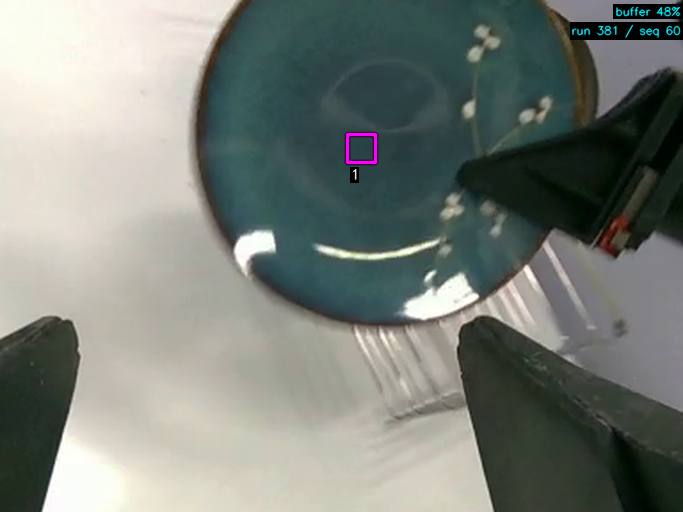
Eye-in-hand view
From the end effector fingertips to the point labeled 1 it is 27cm.
